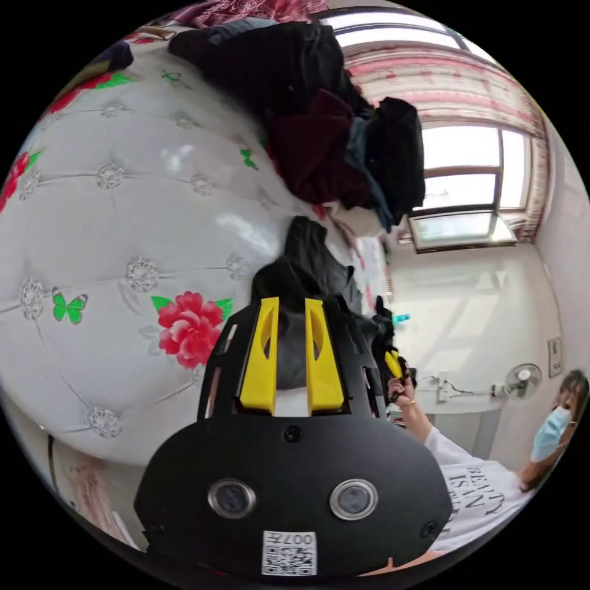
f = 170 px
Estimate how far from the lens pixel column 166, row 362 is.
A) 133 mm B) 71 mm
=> A
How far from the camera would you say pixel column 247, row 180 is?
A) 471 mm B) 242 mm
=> B
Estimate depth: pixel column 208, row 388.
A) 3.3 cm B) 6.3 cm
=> B
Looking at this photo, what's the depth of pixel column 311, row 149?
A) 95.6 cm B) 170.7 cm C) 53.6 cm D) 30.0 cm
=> D
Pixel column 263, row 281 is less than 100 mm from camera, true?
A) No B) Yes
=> A
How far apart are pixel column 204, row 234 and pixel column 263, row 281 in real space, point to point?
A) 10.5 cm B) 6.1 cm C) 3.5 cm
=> A
